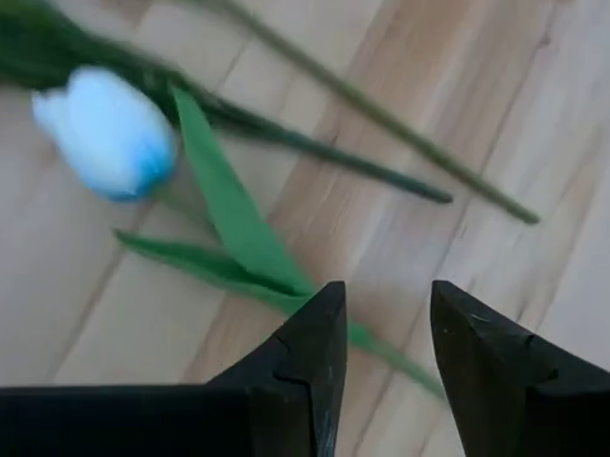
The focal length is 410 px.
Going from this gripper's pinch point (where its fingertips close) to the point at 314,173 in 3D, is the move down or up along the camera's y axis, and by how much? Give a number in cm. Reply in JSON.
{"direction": "up", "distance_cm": 4.3}

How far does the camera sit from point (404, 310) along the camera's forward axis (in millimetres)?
173

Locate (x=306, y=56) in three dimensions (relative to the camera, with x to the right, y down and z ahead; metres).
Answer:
(0.001, -0.077, 0.183)

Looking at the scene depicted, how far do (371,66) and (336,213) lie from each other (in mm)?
70

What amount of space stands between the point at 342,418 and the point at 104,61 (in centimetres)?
17.5

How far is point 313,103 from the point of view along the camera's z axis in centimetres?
18.2

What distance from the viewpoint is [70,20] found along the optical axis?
17.9cm

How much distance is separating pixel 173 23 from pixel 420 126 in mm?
117

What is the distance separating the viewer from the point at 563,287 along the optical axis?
0.574ft

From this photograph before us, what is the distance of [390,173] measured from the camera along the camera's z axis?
177 mm

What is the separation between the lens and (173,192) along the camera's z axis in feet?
0.58

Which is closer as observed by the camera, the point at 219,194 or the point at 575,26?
the point at 219,194

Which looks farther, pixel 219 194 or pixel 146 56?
pixel 146 56

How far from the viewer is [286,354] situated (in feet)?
0.22

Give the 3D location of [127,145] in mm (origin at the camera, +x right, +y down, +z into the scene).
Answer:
(-62, -29, 152)

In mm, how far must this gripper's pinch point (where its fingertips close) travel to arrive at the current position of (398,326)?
72

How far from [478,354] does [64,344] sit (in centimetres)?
16.3

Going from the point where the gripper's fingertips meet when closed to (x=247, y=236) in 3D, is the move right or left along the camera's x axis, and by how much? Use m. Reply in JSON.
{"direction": "left", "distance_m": 0.044}

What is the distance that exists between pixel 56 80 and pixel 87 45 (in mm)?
19

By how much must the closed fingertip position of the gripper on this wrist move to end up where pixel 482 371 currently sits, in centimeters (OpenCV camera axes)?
(0.8, 0.6, -3.9)

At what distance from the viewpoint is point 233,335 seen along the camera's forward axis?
172 millimetres

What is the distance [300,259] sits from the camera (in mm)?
175

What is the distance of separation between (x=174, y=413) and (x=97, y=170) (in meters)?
0.14

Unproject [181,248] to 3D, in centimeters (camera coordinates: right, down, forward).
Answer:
(-4.9, 0.8, 17.0)
